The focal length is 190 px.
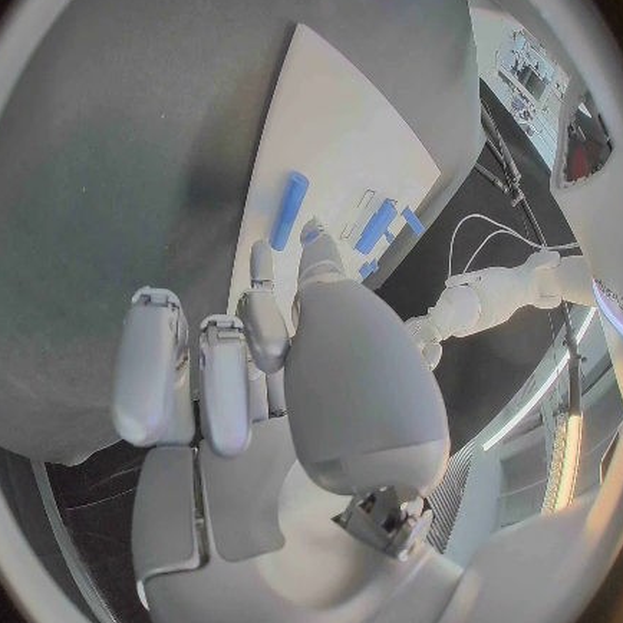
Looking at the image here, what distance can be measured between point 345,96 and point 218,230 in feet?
0.37

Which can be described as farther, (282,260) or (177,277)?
(282,260)

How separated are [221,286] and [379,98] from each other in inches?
7.18

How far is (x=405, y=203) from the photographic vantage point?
291 millimetres

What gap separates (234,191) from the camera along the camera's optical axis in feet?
0.35

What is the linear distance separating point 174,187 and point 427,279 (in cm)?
91.4

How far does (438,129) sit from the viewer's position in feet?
0.62

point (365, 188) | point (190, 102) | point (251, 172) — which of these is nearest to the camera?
point (190, 102)

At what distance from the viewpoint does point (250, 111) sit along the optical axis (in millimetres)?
75

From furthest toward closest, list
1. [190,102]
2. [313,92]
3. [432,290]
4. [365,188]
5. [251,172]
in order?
[432,290], [365,188], [251,172], [313,92], [190,102]

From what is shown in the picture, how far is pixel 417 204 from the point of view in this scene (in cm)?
34.0

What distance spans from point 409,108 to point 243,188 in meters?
0.17

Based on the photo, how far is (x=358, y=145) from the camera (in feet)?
0.44

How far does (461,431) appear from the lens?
32.70 inches

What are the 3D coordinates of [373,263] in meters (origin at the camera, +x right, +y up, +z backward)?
(0.133, 0.080, -0.396)

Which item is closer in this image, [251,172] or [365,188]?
[251,172]

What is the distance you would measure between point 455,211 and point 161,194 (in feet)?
2.91

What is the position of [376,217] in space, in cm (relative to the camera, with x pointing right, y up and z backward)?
(7.6, 8.6, -20.7)

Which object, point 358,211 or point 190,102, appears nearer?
point 190,102

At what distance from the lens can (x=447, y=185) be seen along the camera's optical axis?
0.42m

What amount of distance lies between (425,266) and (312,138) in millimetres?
830

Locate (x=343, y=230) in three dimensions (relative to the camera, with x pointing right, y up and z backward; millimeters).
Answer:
(37, 74, -213)

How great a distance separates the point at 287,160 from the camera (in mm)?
109
